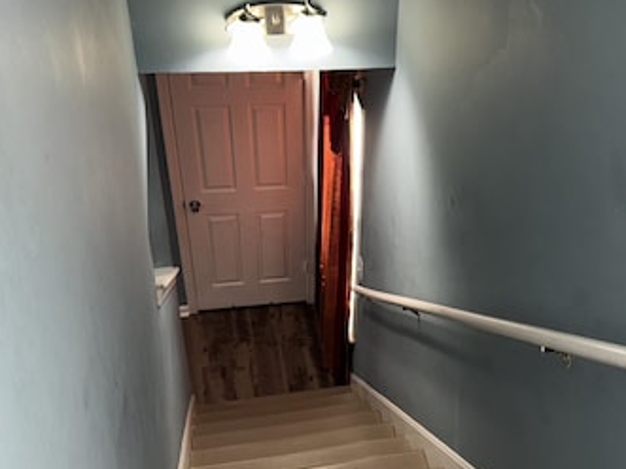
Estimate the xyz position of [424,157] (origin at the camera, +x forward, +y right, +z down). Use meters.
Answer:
(2.73, 0.42, -0.28)

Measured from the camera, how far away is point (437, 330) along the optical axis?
2.67 meters

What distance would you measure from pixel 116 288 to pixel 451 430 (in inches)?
52.2

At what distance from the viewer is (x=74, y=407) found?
1.21 meters

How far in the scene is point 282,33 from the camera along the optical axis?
299 cm

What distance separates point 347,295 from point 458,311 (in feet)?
8.22

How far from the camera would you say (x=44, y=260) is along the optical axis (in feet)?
3.72

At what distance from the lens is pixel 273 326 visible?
569 cm

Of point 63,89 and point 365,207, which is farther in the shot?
point 365,207

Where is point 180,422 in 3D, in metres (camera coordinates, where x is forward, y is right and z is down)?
(3.21, -0.57, 0.82)

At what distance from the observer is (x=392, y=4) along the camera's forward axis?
307 centimetres

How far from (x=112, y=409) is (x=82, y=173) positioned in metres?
0.49

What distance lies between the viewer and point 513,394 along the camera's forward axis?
197 cm

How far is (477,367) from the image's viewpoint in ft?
7.38

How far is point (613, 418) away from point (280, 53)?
211 centimetres

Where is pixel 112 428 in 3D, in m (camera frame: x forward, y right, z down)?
(1.52, -0.40, 0.40)

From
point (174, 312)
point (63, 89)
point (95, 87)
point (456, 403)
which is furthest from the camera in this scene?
point (174, 312)

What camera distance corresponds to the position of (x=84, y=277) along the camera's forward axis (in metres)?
1.43

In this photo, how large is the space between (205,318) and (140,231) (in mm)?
3214

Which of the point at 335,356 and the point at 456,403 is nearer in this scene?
the point at 456,403

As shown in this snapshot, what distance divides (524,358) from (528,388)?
0.08 m

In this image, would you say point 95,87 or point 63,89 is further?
point 95,87

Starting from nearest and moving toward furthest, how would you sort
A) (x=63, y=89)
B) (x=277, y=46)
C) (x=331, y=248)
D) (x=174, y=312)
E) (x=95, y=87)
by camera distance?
(x=63, y=89) → (x=95, y=87) → (x=277, y=46) → (x=174, y=312) → (x=331, y=248)
